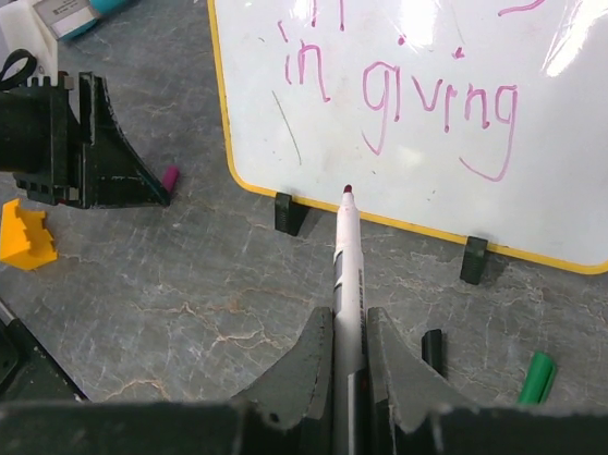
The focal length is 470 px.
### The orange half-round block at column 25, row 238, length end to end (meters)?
about 0.060 meters

